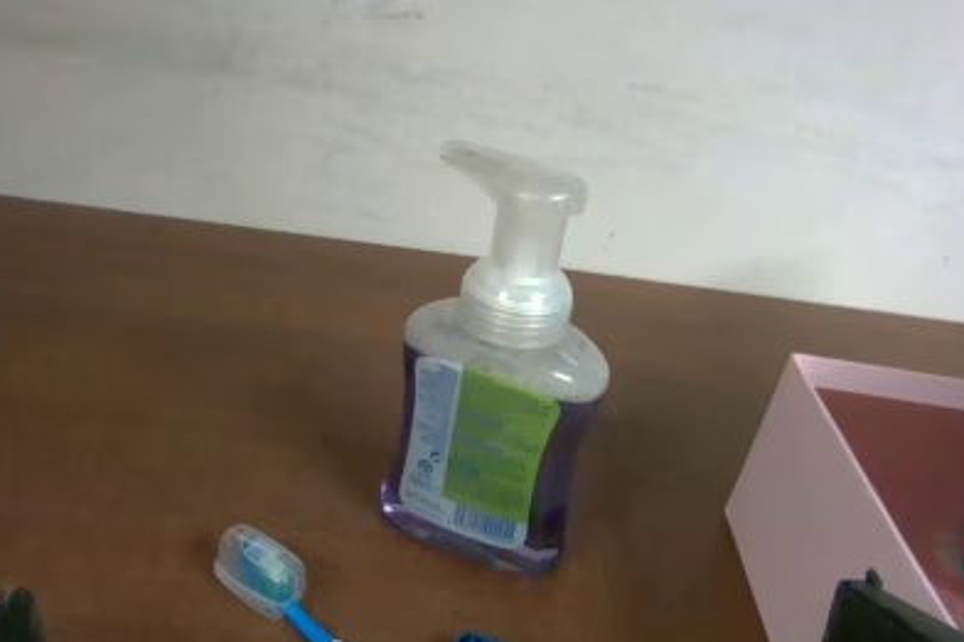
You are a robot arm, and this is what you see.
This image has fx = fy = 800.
If this photo were rotated 90 degrees clockwise, would the blue-and-white toothbrush near (261, 576) end up nearer the top or bottom? Format: JSON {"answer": "top"}
If a crop box centered on the blue-and-white toothbrush near (261, 576) were slid until it was centered on the bottle near (507, 372), would it slide right or left? Format: JSON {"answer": "right"}
If the photo were read like a map with north at the top, which of the bottle near (507, 372) or the blue-and-white toothbrush near (261, 576) would be further south? Format: JSON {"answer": "the blue-and-white toothbrush"}
